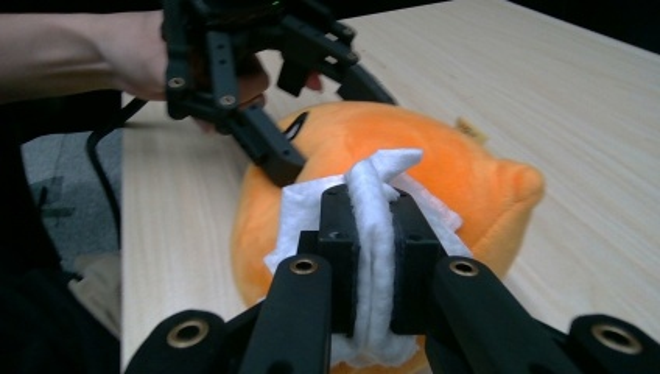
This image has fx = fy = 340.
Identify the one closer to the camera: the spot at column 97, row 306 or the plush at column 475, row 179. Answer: the plush at column 475, row 179
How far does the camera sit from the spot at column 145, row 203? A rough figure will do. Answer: approximately 25 cm
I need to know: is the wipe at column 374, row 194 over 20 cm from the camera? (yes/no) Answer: no
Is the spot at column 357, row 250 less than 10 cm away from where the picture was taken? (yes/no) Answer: yes
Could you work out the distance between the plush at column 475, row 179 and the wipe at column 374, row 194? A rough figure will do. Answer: approximately 4 cm
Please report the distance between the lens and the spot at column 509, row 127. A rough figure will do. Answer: approximately 31 cm
